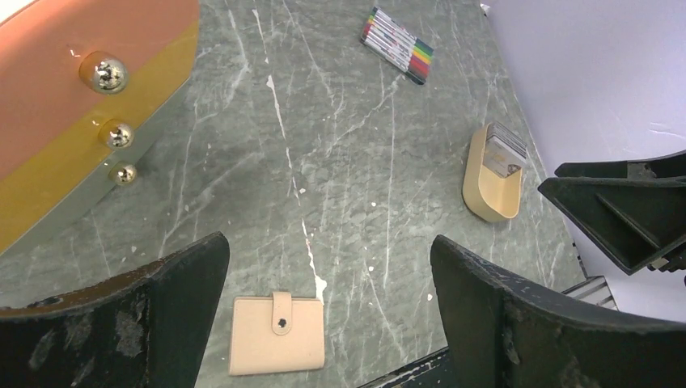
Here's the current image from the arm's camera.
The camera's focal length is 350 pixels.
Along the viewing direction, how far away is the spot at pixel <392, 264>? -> approximately 50.0 cm
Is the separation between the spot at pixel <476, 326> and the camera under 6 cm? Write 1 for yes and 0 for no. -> 0
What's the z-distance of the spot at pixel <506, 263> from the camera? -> approximately 61.6 cm
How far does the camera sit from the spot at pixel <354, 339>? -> approximately 43.9 cm
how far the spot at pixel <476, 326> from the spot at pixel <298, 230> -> approximately 36.2 cm
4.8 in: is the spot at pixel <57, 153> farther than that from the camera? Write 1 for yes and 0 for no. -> 1
